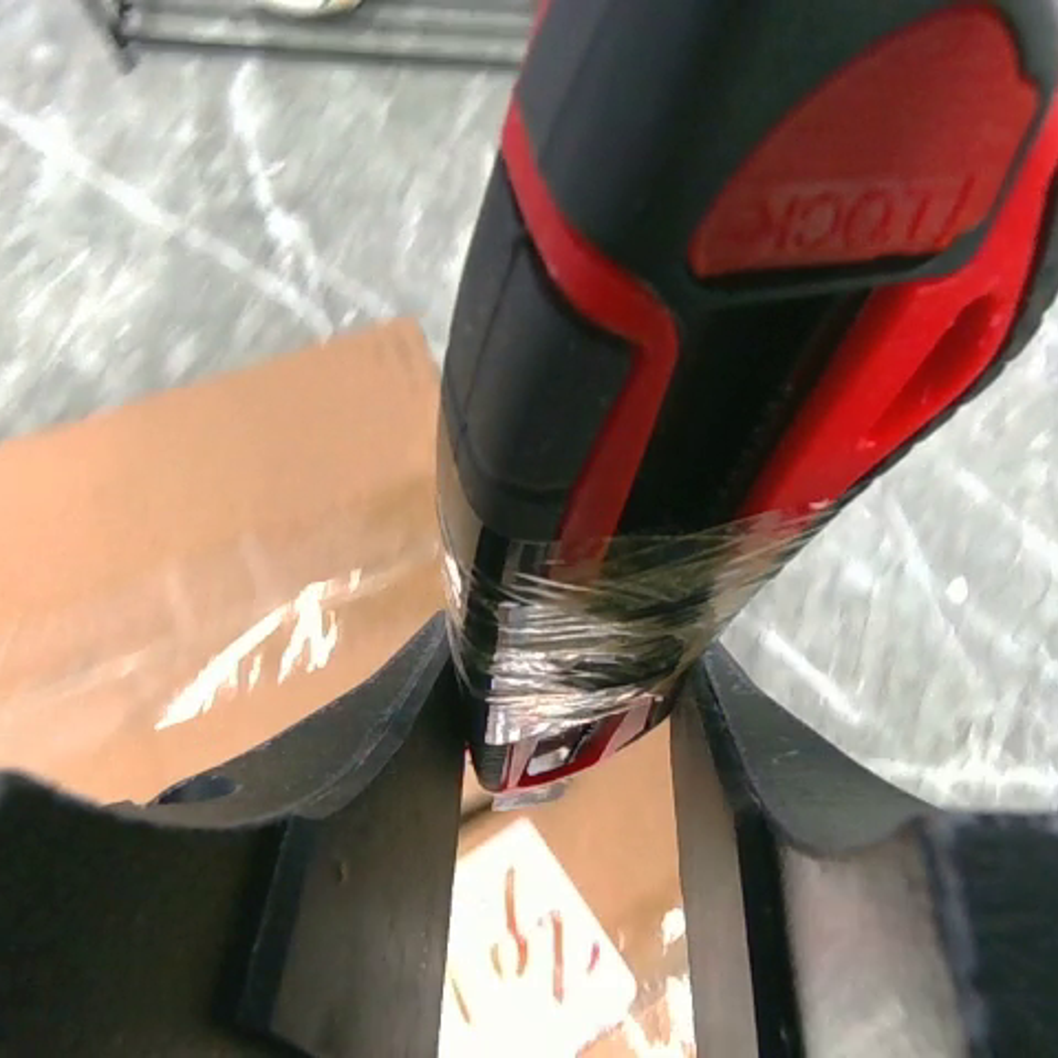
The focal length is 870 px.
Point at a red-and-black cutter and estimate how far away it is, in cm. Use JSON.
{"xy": [776, 225], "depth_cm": 4.4}
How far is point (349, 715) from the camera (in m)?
0.098
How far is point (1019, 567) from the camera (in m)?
0.419
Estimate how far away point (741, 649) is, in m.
0.394
